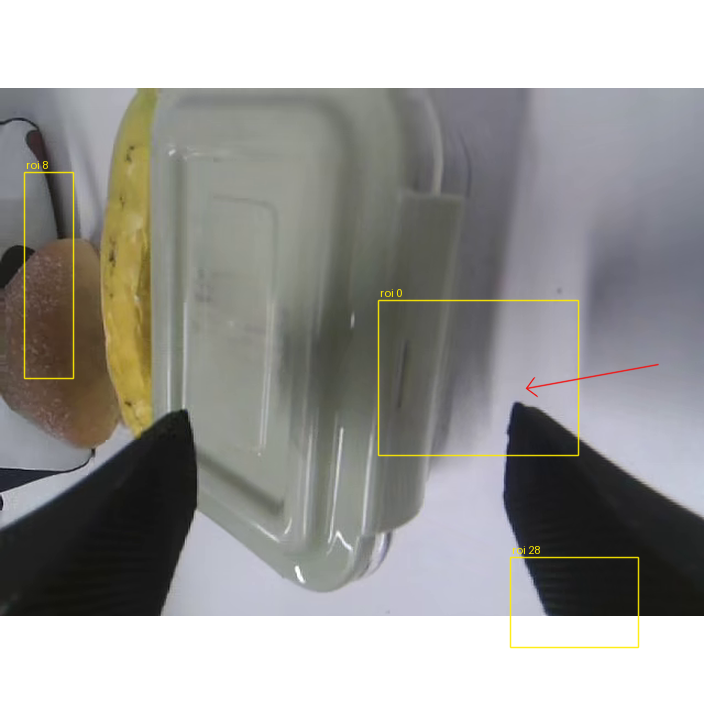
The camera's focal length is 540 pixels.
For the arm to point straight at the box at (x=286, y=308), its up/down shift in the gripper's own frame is 2.1 centimeters up.
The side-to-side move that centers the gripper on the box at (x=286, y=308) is 1.6 centimeters left.
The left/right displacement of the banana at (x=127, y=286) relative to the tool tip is 9.6 centimeters left.
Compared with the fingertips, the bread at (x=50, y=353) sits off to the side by 14.9 centimeters left.
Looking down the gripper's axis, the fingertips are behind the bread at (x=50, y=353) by 15.1 centimeters.
